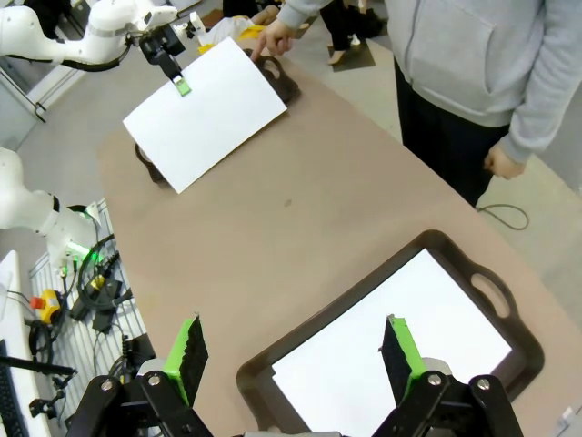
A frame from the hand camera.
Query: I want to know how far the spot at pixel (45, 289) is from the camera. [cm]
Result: 85.1 cm
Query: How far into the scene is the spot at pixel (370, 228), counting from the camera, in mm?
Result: 533 mm
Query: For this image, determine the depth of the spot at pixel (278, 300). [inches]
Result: 20.5 in
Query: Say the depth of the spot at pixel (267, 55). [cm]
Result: 77.2 cm
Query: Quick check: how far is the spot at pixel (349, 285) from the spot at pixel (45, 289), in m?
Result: 0.980 m
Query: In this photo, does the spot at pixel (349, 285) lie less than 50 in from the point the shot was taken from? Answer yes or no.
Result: Yes
